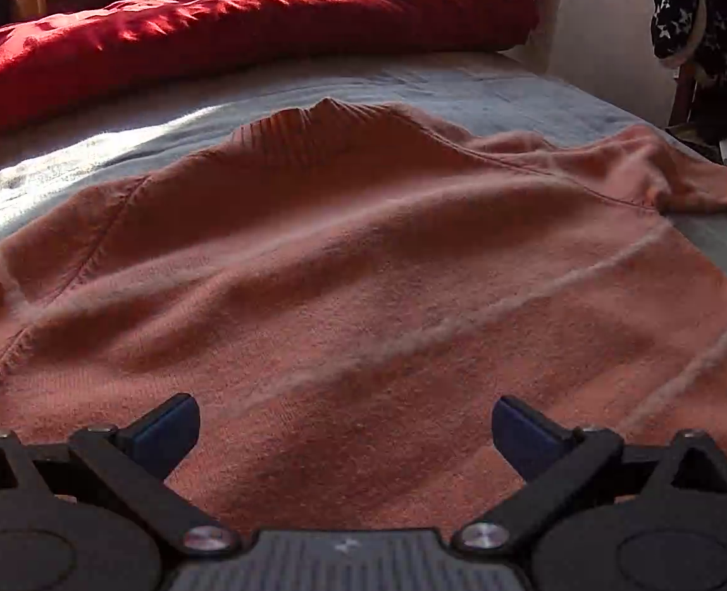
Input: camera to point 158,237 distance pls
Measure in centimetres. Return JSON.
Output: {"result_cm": 24.4}
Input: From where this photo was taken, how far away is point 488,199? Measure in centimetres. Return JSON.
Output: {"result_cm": 27.2}
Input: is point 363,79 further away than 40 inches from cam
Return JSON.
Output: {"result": false}
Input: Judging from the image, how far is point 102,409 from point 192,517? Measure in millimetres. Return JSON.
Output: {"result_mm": 126}
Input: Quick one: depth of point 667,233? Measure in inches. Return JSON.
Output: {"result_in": 11.4}
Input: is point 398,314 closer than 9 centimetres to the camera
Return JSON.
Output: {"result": false}
